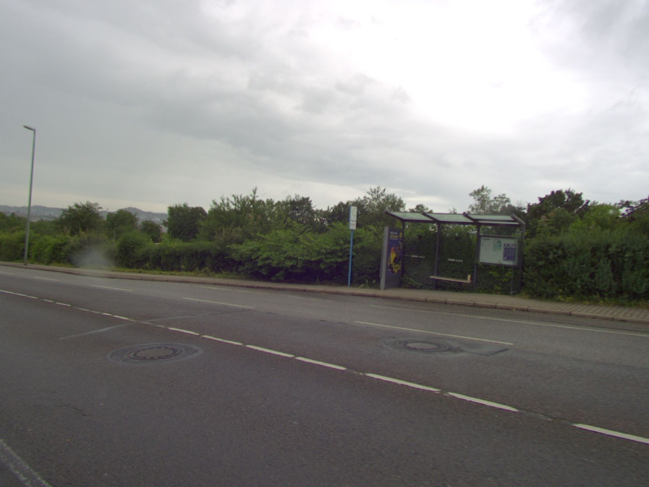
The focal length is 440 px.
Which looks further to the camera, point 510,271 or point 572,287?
point 510,271

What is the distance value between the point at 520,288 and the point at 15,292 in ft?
49.7

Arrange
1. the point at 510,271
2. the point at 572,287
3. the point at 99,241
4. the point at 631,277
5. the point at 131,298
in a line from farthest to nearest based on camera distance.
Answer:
the point at 99,241 > the point at 510,271 > the point at 572,287 > the point at 631,277 > the point at 131,298

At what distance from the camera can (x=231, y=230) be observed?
22845 mm

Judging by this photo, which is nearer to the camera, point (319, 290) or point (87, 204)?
point (319, 290)

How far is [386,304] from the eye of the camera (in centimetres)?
1203

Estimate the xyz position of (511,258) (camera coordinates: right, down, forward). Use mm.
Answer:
(6472, 485, 15768)

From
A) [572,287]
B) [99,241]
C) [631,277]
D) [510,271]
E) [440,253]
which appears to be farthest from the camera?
[99,241]

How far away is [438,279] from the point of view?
17371 millimetres

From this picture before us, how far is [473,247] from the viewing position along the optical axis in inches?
657

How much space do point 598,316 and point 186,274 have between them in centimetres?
1664

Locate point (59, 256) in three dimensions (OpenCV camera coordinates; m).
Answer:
(-19.73, 0.97, 32.32)

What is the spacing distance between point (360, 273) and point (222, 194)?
46.8ft

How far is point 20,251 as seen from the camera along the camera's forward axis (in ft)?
122

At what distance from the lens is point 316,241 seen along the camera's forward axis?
61.5 ft

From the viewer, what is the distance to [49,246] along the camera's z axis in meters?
32.6

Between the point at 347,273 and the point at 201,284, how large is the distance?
19.8 feet

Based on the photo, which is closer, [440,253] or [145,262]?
[440,253]

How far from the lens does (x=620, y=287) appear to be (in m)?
14.0

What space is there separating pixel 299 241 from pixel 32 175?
2486 cm

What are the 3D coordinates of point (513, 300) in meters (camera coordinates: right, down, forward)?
(5.67, 1.66, 13.67)

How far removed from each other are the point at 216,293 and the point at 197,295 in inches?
42.7

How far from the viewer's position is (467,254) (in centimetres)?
1673
